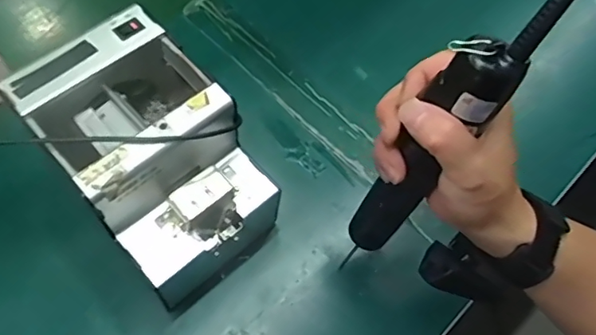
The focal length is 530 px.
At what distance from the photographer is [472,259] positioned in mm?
387

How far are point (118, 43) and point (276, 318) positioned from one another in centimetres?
26.4

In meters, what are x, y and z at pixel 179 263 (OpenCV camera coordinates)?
(-0.090, 0.073, 0.402)

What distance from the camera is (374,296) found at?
0.485 m

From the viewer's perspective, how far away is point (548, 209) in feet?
1.183

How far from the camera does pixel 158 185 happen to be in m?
0.416

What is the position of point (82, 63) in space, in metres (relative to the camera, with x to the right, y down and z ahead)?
(-0.161, -0.078, 0.392)

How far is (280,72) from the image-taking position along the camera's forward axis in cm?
58.2

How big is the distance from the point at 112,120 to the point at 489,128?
267 millimetres

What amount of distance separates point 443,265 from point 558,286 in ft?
0.329

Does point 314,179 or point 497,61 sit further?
point 314,179

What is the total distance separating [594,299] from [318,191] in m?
0.253

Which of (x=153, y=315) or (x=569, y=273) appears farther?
(x=153, y=315)

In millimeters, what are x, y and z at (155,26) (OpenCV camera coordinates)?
(-111, -109, 409)

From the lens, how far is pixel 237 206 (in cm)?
42.2

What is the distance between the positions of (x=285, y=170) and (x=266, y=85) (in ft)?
0.329

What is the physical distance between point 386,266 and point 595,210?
1.400 meters

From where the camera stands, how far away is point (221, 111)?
39.0cm

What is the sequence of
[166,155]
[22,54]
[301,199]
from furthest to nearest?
[22,54] → [301,199] → [166,155]

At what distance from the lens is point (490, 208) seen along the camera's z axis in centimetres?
32.9

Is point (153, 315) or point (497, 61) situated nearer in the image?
point (497, 61)

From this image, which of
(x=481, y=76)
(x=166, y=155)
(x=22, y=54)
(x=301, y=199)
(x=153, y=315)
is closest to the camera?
(x=481, y=76)

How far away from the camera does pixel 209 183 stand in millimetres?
405
